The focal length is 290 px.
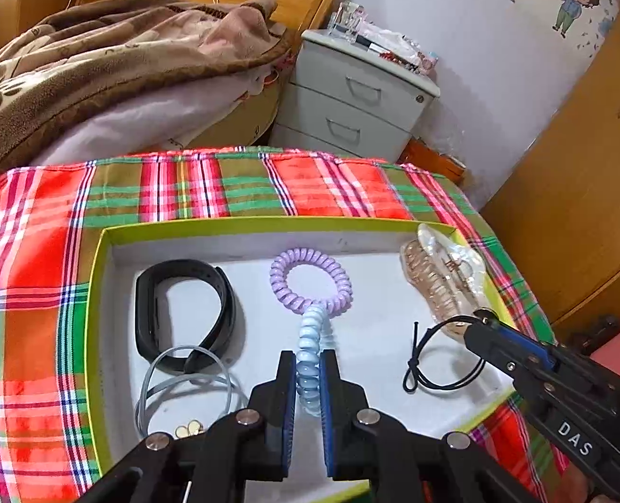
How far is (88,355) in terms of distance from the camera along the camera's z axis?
9.1 cm

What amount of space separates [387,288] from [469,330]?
7.3 cm

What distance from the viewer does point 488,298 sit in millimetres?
218

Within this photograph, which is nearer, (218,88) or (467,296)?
(467,296)

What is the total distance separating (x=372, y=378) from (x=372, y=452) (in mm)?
105

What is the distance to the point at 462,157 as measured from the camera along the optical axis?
1165mm

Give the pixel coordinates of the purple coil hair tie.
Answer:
(310,282)

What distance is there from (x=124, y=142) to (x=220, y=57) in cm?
28.9

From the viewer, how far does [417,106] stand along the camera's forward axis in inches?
28.08

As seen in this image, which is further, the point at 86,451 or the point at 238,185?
the point at 238,185

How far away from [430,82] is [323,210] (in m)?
0.744

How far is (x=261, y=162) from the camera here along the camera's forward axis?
0.261m

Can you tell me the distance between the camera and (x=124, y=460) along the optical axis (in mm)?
47

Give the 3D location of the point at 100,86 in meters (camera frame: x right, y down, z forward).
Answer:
(-0.291, -0.245, 0.289)

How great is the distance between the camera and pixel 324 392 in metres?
0.088

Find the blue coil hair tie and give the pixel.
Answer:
(310, 361)

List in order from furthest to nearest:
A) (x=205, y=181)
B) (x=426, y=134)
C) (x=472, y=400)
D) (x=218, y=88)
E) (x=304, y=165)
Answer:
(x=426, y=134) > (x=218, y=88) > (x=304, y=165) > (x=205, y=181) > (x=472, y=400)

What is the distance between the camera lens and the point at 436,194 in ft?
1.145

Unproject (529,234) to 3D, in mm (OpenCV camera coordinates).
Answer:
(842, -92, 903)
